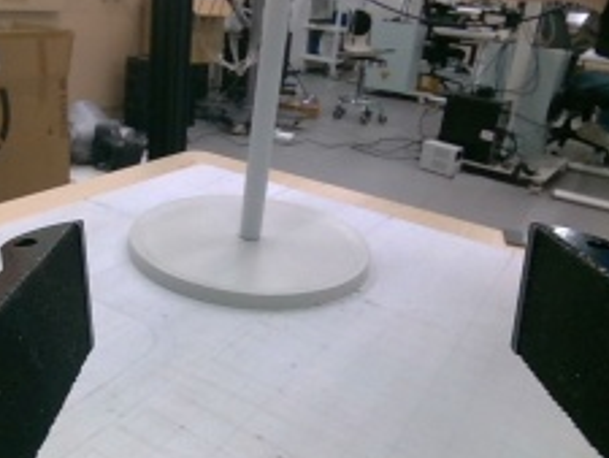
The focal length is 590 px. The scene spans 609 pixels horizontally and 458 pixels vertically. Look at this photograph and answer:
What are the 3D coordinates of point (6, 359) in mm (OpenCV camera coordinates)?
(-37, 16, 70)

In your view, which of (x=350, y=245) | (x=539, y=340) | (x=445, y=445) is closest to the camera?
(x=539, y=340)

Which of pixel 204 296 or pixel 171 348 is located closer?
pixel 171 348

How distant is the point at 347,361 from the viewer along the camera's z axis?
379 mm

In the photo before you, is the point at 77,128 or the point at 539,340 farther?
the point at 77,128

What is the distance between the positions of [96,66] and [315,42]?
2.214 metres

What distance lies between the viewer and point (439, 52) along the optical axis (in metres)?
4.950

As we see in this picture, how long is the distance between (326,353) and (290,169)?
8.290ft

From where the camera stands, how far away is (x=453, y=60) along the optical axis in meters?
4.945

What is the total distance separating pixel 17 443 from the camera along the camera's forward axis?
0.237 ft

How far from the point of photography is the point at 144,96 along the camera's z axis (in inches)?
125.98

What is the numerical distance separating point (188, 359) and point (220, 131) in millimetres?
3211

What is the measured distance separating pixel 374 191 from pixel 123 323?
2.410 m

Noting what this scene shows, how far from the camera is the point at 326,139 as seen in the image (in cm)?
350.6

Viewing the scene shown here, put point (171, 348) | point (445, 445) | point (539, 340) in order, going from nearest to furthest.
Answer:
point (539, 340) → point (445, 445) → point (171, 348)

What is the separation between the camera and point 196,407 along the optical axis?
31.8 cm

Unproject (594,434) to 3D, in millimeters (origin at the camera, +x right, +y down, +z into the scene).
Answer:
(40, 29, 87)

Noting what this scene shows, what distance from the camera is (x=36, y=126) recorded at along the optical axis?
182.9 cm

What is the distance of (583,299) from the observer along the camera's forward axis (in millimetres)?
89

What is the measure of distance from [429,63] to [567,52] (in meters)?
1.895

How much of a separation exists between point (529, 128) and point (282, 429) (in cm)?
319.2

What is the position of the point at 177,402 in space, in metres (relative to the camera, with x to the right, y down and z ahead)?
(-0.071, 0.096, 0.319)

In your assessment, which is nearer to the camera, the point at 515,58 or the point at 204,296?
the point at 204,296
